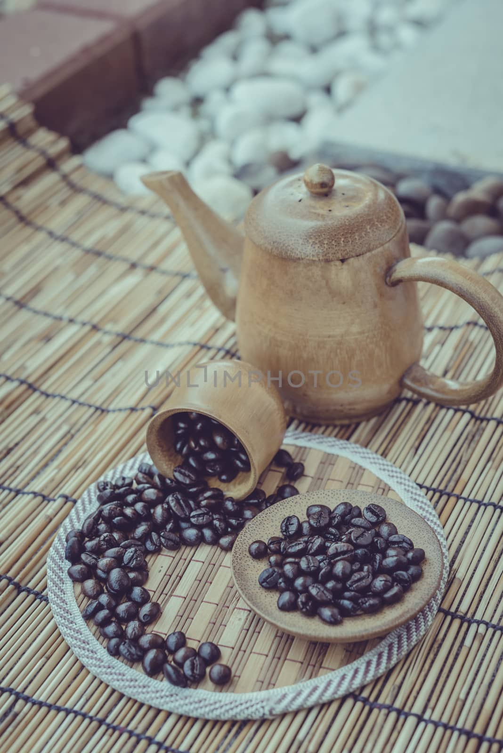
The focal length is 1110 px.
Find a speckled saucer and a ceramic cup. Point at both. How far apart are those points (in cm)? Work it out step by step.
Speckled saucer: at (349, 623), depth ~ 52.0 cm
Ceramic cup: at (231, 410), depth ~ 56.9 cm
Offset across the image ~ 11.3 cm
Depth offset = 56.9 - 52.0 = 4.9 cm
Total distance = sqrt(offset across the image**2 + depth offset**2) = sqrt(11.3**2 + 4.9**2) = 12.3 cm
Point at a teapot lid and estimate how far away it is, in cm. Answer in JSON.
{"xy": [323, 215], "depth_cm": 56.9}
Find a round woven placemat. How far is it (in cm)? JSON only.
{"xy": [243, 700], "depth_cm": 52.0}
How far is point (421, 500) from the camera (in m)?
0.596
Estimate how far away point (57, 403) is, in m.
0.706
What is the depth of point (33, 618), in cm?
57.0
